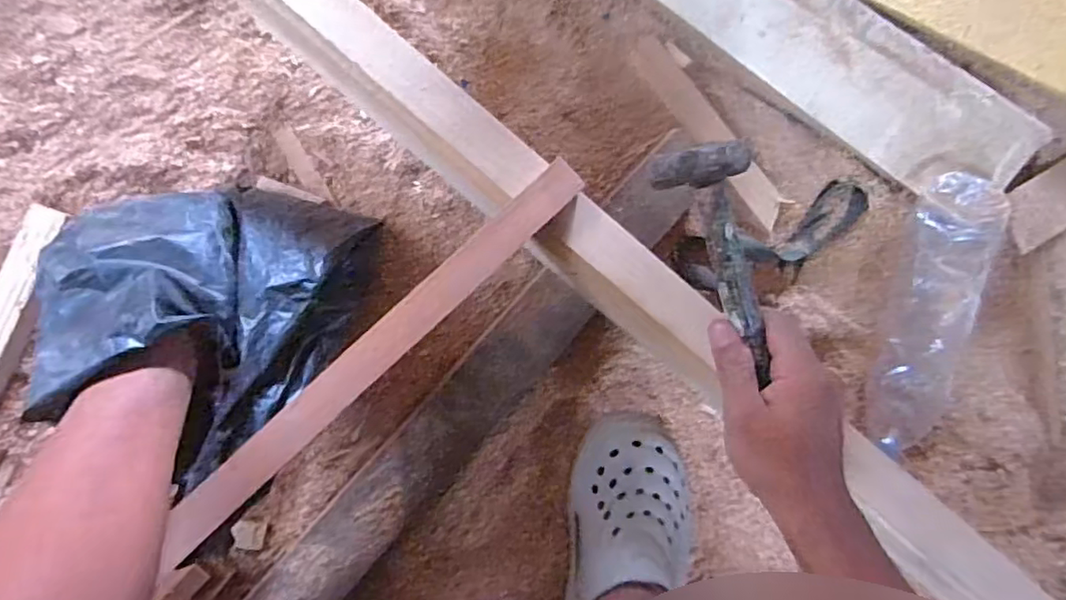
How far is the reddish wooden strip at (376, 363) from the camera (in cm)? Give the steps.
Opposite edges: (160, 563), (566, 162)
Real size ≈ 41.9 cm
Size in the image = √((566 - 160)² + (563 - 162)²) = 571 px
Focal length ≈ 620 px
Depth = focal length × real size / size in the image = 620 × 41.9 / 571 = 45.5 cm
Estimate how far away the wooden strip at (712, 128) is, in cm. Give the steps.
Opposite edges: (638, 38), (774, 226)
Real size ≈ 25.1 cm
Size in the image = √((774 - 638)² + (226 - 38)²) = 232 px
Depth = focal length × real size / size in the image = 620 × 25.1 / 232 = 67.1 cm
